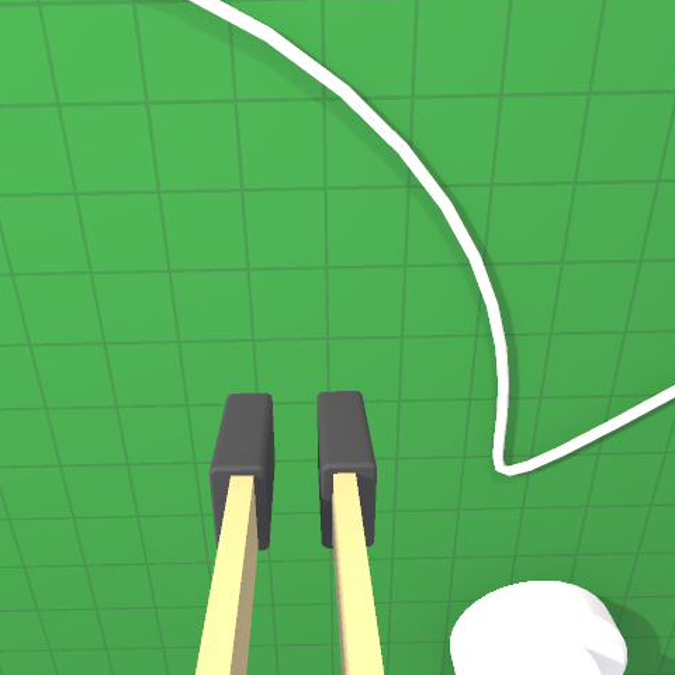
Q: Which is closer to the camera if you compare the spot at pixel (414, 519) and the spot at pixel (497, 200)?
A: the spot at pixel (497, 200)
Q: From this vantage point, how far off is the spot at pixel (515, 391)?
A: 25.2 cm
Q: Range to the spot at pixel (640, 492)?
A: 28.0 cm
Q: what is distance of the spot at pixel (294, 405) to the camera
A: 25.1 cm
